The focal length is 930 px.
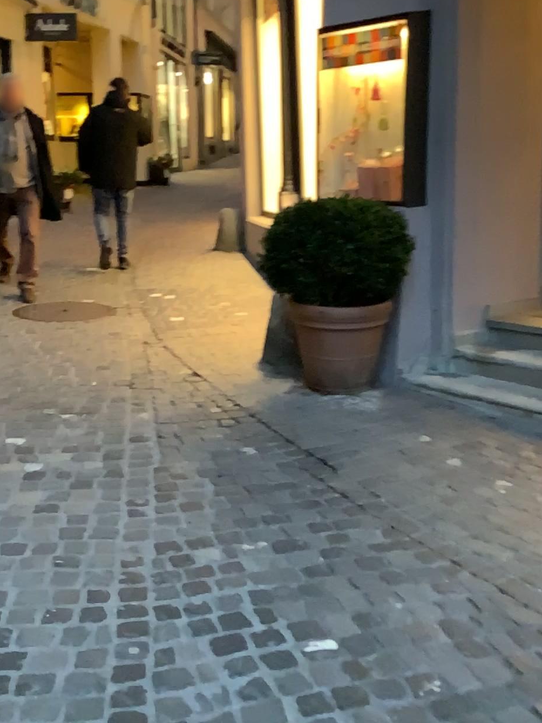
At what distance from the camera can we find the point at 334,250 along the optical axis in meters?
4.47

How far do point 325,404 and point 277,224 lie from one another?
3.06 feet

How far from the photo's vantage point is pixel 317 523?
3221 millimetres

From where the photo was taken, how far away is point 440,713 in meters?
2.16

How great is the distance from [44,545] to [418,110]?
9.67 ft

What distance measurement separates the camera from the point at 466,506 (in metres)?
3.38

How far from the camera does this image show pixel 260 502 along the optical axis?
340cm

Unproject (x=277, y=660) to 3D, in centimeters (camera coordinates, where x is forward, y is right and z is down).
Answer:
(238, 2, 75)

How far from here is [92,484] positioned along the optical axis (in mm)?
3528

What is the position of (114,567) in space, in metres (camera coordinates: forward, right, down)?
(2.87, -0.47, 0.63)

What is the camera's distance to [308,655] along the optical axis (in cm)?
240

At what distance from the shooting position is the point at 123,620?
2565 millimetres

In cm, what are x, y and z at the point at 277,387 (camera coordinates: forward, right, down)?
(485, 3, 13)

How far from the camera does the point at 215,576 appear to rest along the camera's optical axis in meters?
2.82
